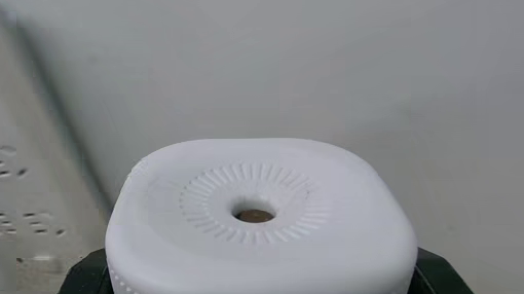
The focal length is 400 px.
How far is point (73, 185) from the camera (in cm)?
21.5
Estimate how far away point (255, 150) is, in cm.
9.8
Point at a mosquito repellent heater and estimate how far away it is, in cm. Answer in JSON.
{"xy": [262, 255], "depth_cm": 6.5}
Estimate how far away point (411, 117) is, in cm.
17.1
